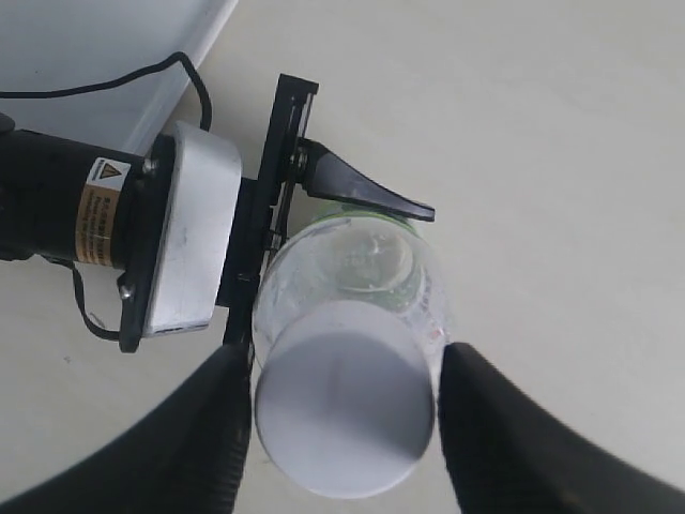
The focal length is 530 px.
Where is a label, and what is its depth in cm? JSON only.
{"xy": [108, 174], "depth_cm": 23.8}
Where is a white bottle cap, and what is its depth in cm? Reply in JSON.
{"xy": [346, 411], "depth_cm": 10.9}
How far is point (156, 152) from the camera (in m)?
0.183
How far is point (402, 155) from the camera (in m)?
0.338
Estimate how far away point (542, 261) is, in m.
0.338
